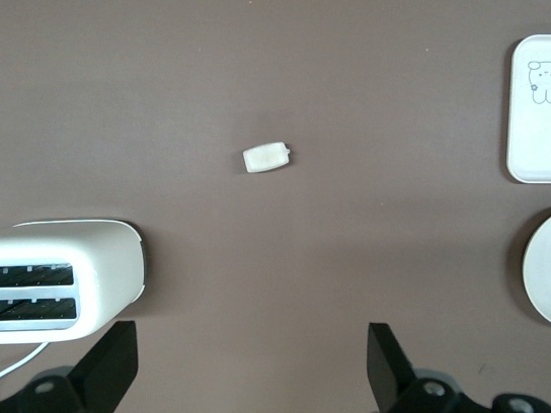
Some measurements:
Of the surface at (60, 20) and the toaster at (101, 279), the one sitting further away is the surface at (60, 20).
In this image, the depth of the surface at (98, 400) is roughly 4.8 in.
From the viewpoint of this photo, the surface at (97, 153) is 23.8 in away.
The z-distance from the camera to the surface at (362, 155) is 23.6 in.
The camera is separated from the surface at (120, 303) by 21.0 in.
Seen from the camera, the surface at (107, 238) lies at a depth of 20.8 in.
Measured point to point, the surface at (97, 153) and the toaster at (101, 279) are 8.9 in apart.
